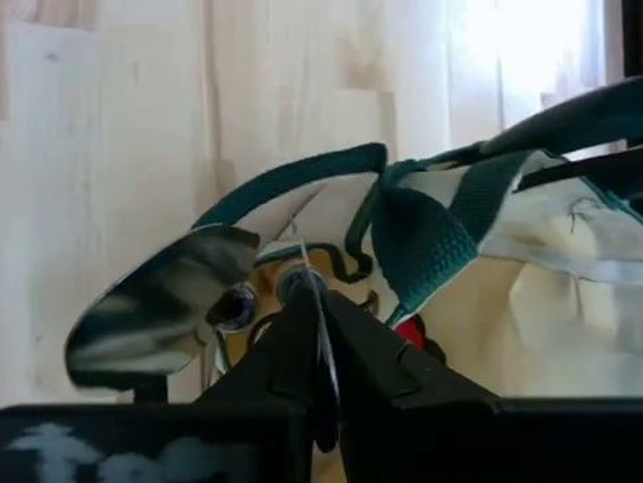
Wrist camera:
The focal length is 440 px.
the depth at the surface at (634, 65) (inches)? 15.0 inches
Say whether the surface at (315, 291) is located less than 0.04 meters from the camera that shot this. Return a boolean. False
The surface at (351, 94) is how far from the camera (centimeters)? 27.4 centimeters
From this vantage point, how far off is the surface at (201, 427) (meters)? 0.033 meters
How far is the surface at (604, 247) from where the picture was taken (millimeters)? 179 millimeters
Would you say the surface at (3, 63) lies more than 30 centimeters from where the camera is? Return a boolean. False
